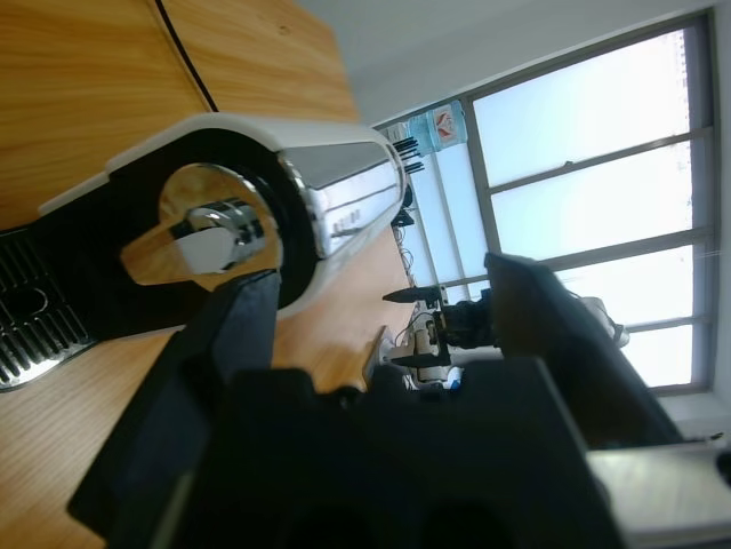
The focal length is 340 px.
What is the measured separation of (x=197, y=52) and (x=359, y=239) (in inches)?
14.84

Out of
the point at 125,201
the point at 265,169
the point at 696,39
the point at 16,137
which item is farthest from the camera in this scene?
the point at 696,39

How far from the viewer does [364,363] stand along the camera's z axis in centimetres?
68.3

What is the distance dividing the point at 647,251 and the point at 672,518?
2.800m

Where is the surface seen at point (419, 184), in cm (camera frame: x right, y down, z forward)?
(32.9, -79.0, 239.8)

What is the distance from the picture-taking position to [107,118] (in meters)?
0.284

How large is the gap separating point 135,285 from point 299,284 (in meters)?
0.108

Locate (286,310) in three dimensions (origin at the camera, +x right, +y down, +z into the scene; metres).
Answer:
(-0.047, 0.007, 0.181)

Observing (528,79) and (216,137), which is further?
(528,79)

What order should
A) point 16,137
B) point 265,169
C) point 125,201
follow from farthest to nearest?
point 16,137 > point 125,201 > point 265,169

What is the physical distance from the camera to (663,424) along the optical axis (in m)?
0.060

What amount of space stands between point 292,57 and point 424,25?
5.780 ft

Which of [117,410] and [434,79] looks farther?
[434,79]

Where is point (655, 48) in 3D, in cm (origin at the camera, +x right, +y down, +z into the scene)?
(153.6, -135.0, 178.0)

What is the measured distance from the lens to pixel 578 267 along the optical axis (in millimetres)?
2362

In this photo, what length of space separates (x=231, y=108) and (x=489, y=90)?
2.123 m

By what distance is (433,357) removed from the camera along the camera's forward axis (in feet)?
1.419

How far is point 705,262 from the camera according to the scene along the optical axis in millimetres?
2138

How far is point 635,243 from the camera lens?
7.232 feet

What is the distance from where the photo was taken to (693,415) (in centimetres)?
238.7

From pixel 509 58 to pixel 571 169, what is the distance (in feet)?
2.492

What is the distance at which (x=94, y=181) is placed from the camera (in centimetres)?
18.1

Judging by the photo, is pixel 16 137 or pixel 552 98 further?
pixel 552 98
